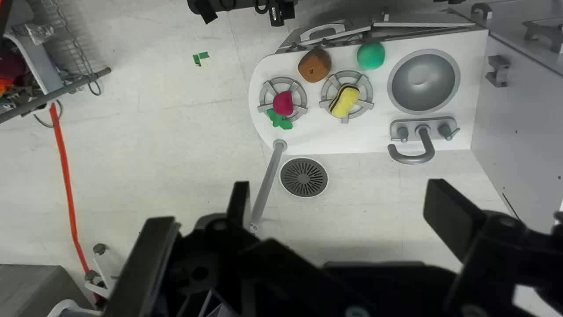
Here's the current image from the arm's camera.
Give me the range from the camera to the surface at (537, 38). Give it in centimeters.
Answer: Looks like 60.6 centimeters.
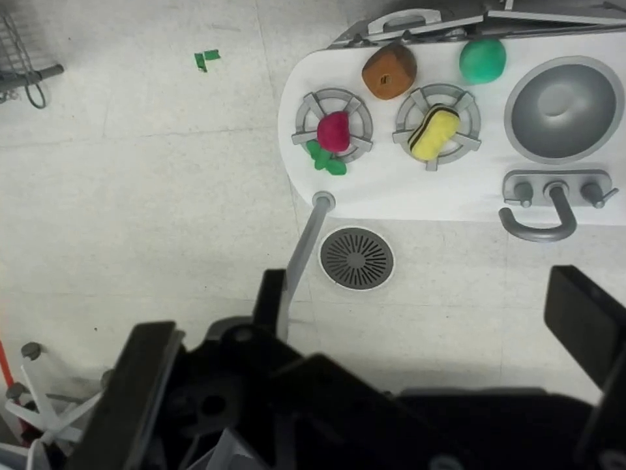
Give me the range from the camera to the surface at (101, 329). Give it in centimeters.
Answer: Looks like 207.7 centimeters.
